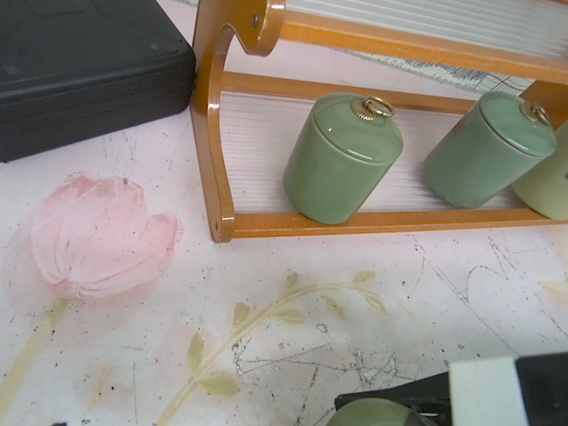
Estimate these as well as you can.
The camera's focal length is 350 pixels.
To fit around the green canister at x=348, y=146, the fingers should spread 2.7 inches.
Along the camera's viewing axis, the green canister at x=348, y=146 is 9.6 inches out.
